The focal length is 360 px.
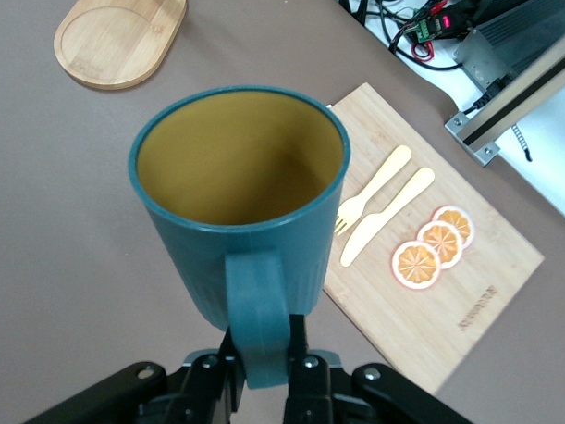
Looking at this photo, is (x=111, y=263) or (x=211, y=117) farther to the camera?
(x=111, y=263)

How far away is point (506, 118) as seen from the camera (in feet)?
1.387

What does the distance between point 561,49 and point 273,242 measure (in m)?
0.385

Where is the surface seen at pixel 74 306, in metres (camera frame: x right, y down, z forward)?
(-0.222, 0.101, 0.384)

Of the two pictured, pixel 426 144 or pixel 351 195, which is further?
pixel 426 144

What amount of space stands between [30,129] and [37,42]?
129 millimetres

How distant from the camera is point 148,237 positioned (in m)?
0.416

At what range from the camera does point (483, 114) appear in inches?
17.53

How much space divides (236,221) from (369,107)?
1.128ft

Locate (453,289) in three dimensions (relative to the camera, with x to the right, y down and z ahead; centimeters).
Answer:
(20.5, 9.2, 42.2)

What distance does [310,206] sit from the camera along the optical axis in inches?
4.51

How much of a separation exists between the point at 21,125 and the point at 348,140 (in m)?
0.461

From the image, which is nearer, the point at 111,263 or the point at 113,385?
the point at 113,385

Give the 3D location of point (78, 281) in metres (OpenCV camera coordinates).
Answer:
(-0.222, 0.076, 0.392)

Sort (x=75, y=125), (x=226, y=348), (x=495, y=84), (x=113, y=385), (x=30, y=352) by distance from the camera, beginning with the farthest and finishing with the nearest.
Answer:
(x=495, y=84)
(x=75, y=125)
(x=30, y=352)
(x=226, y=348)
(x=113, y=385)

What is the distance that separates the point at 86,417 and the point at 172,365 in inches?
12.32

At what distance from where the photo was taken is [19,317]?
0.375 m

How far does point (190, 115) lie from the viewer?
15.4cm

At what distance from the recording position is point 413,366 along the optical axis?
39.1 centimetres

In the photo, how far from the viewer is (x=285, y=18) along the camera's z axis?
53.8 cm

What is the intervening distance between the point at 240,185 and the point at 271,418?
29.3 cm

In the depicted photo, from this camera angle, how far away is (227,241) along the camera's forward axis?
113 mm

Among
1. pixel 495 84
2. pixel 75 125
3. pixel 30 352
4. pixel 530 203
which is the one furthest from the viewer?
pixel 495 84
